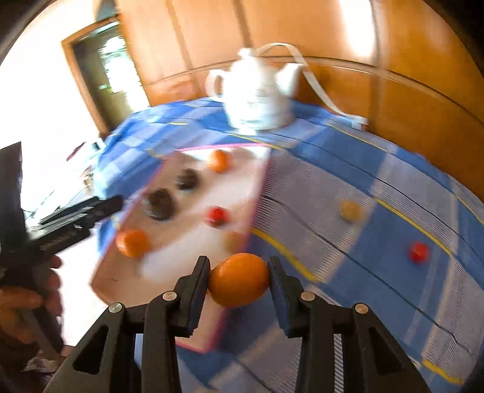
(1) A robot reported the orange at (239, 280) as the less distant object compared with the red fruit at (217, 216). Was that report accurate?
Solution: Yes.
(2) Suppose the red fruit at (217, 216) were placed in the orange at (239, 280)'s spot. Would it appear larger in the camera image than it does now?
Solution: Yes.
